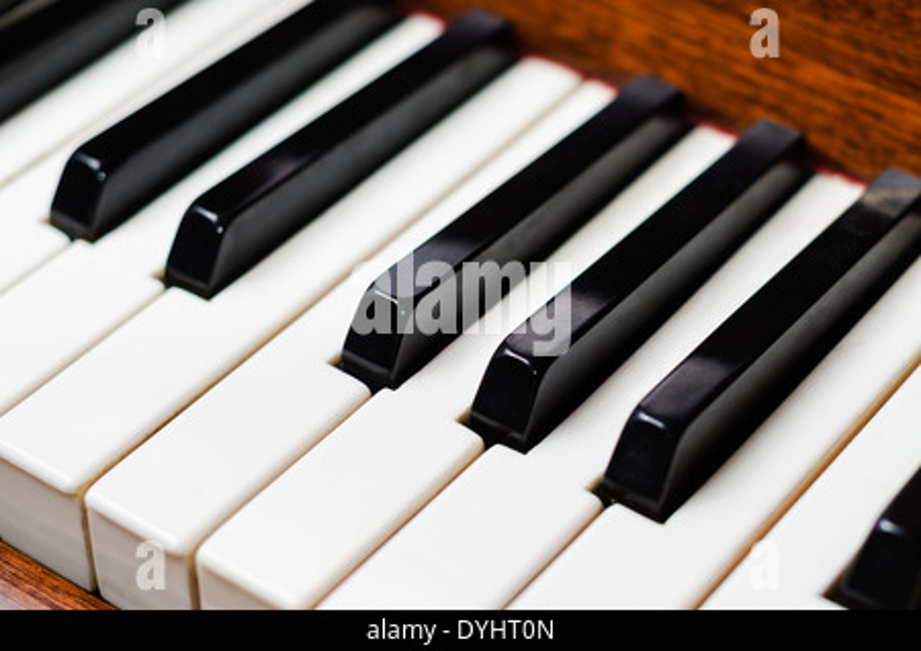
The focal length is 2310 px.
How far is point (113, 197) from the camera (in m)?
0.416
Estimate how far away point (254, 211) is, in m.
0.407
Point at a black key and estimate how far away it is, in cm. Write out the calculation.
Pixel: (334, 156)
Edge pixels: (166, 279), (506, 25)
Size in pixels = √((506 − 166)² + (279 − 25)²) = 424 px
True size ≈ 7.8 cm
Depth = focal length × true size ÷ size in pixels = 2310 × 7.8 ÷ 424 = 42.5 cm
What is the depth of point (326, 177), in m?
0.421
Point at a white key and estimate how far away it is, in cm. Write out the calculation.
Pixel: (408, 402)
Edge pixels: (215, 606), (707, 140)
Size in pixels = √((707 − 215)² + (606 − 140)²) = 678 px
True size ≈ 10.7 cm
Depth = focal length × true size ÷ size in pixels = 2310 × 10.7 ÷ 678 = 36.5 cm
